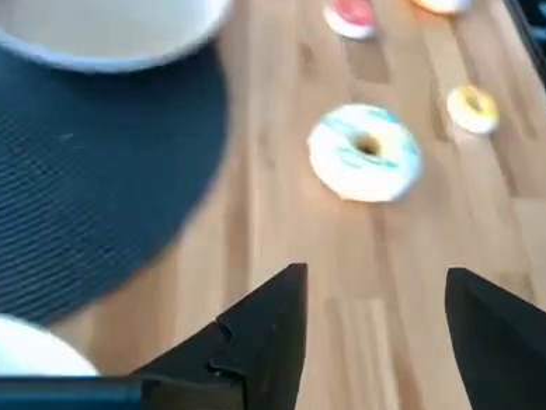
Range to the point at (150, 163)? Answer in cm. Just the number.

33.4

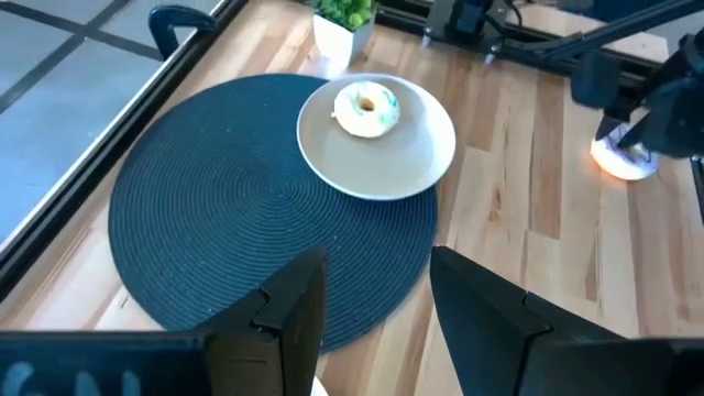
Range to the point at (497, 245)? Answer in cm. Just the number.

42.4

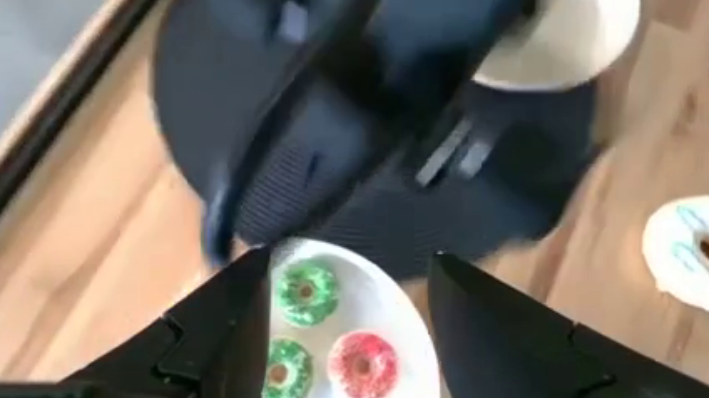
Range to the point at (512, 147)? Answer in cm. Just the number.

23.8

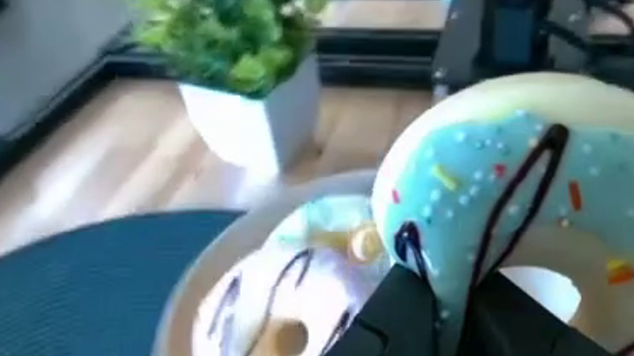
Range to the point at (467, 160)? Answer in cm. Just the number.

8.8

